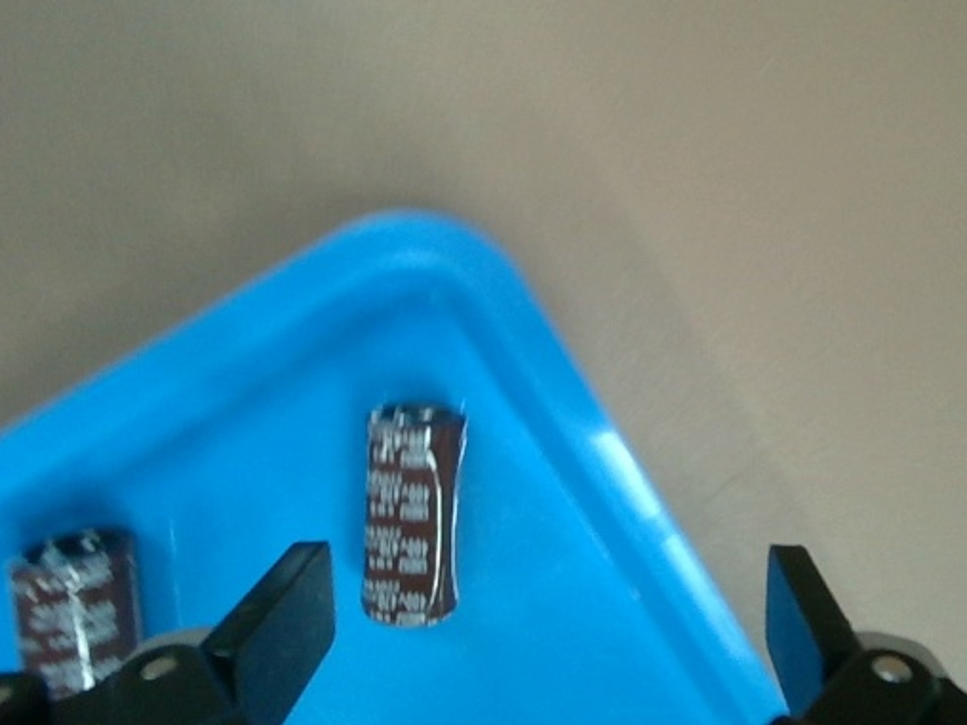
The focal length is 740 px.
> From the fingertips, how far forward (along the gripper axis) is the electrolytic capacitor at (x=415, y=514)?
2in or so.
